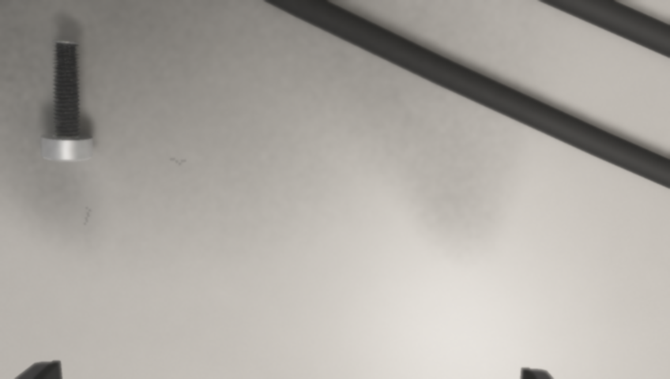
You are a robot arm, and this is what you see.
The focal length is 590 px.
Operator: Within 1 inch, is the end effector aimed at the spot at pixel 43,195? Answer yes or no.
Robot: no
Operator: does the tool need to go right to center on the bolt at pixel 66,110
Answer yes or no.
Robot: no
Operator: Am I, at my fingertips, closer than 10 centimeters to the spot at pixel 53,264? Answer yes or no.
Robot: yes
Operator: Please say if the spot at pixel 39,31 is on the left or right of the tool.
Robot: left
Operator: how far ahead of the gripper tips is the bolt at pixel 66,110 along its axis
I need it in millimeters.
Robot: around 29 millimeters
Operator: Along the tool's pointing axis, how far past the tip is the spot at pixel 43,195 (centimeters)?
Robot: around 3.8 centimeters
